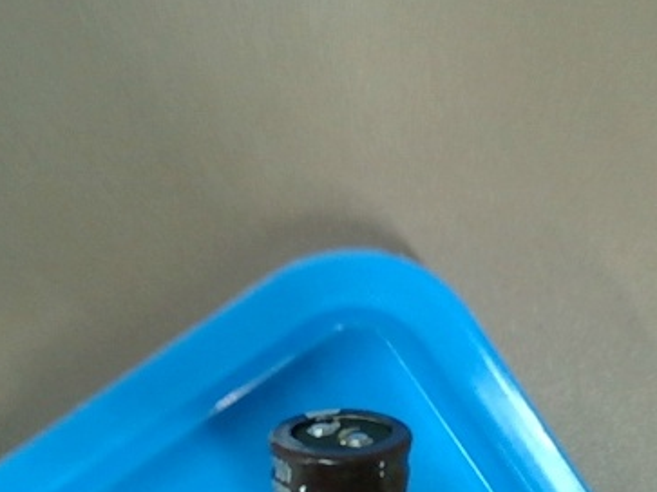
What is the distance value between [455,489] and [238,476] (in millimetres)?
67

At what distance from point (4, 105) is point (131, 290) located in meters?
0.06

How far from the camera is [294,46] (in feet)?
0.69

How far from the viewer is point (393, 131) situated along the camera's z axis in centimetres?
20.8

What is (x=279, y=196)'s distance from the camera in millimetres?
211

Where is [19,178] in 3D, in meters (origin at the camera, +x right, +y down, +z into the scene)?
(-0.091, -0.019, 0.217)

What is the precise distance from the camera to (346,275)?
0.583 feet

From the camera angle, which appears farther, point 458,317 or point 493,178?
point 493,178

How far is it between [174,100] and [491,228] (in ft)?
0.33

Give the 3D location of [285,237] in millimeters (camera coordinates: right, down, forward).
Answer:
(-13, -2, 212)

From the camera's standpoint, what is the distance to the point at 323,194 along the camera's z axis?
21.0cm

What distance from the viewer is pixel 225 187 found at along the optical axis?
0.697 ft

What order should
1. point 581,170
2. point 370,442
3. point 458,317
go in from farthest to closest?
point 581,170
point 458,317
point 370,442

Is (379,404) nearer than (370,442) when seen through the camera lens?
No

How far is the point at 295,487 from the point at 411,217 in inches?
3.83

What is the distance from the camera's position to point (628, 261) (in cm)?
20.4

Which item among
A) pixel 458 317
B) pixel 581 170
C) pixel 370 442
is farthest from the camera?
pixel 581 170

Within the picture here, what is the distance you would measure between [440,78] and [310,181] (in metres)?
0.05

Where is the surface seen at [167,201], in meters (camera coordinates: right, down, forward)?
(-0.047, -0.013, 0.214)

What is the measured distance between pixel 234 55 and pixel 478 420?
12.4 cm

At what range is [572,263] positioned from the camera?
0.21 metres

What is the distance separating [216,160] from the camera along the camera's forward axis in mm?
212
